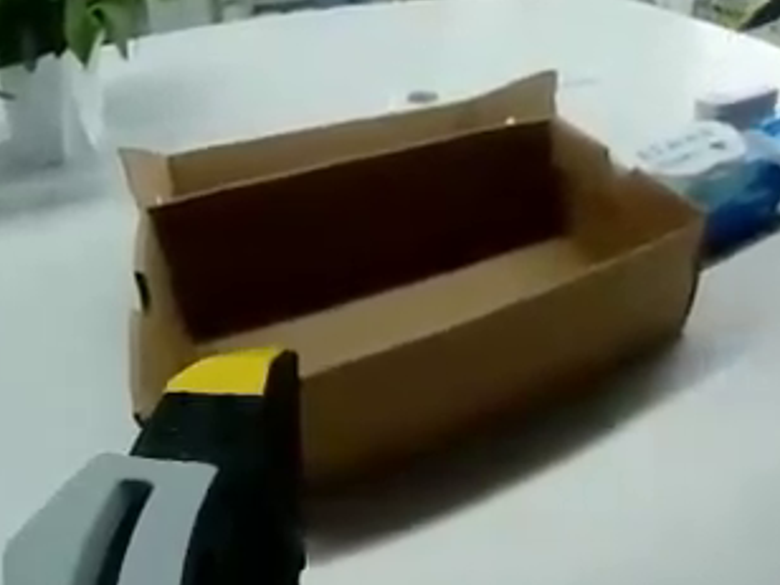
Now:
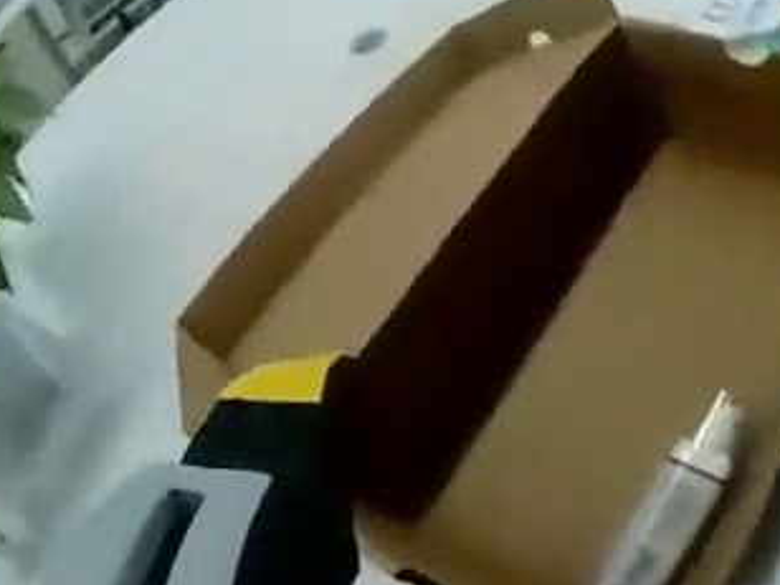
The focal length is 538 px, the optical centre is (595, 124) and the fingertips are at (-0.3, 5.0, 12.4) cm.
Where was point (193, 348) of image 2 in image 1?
[163, 173]
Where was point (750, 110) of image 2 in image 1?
[617, 225]
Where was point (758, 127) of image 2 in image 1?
[614, 242]
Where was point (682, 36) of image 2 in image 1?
[586, 140]
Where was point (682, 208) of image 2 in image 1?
[529, 278]
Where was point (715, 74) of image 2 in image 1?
[598, 179]
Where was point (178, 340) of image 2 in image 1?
[158, 160]
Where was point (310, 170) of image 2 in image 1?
[312, 129]
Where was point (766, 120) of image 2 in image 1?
[621, 236]
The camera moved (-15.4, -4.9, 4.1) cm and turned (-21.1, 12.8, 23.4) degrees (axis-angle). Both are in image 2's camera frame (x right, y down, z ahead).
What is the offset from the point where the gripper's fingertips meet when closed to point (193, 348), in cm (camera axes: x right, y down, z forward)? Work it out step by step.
In image 1: (163, 173)
Lens distortion: too large to triangulate
Estimated depth ≈ 22.6 cm
Right of the camera ≈ -23.3 cm
Down from the camera ≈ 13.0 cm
From the fingertips = (right, down, depth) − fingertips = (-23.3, 13.0, 22.6) − (-0.3, 5.0, 12.4) = (-23.0, 8.0, 10.2) cm
Between the fingers? no
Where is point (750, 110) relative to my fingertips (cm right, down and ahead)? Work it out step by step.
In image 1: (617, 225)
Lens distortion: small
Corrected for the turn = (617, 225) rotated by (21.1, -12.8, -23.4) degrees = (496, 37)
Parallax in x = 496 − 750 = -254 px
Pixels from centre = 496 − 595 = -99 px
Depth = (focal length × move right − pixels from centre × move ahead) / parallax = (538 × (-15.4) − (-99) × 4.1) / (-254) = (-8285.2 − (-405.9)) / (-254) = -7879.3 / (-254) = 31.0 cm
Right of the camera ≈ 9.2 cm
Down from the camera ≈ -0.8 cm
From the fingertips = (right, down, depth) − fingertips = (9.2, -0.8, 31.0) − (-0.3, 5.0, 12.4) = (9.5, -5.8, 18.6) cm
Between the fingers? no
